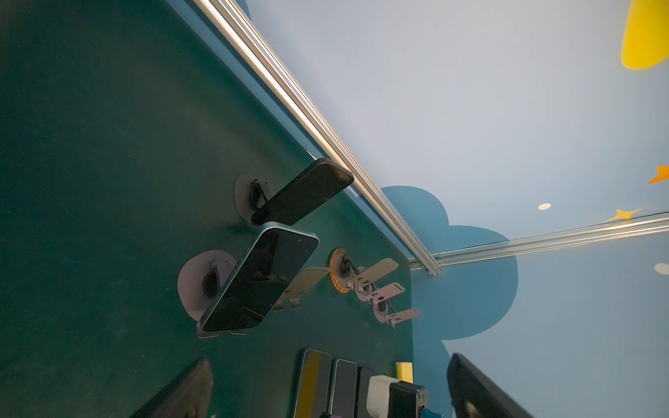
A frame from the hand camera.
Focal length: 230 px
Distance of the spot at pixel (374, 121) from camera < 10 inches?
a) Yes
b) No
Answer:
b
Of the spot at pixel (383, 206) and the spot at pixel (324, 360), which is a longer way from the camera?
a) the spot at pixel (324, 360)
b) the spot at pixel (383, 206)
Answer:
b
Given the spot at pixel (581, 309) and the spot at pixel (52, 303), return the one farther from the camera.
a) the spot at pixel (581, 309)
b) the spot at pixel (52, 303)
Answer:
a
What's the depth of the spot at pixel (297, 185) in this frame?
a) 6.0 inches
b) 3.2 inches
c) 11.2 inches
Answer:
c
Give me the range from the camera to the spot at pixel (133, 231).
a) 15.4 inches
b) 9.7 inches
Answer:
b
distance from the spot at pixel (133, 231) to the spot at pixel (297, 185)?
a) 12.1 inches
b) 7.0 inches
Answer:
b
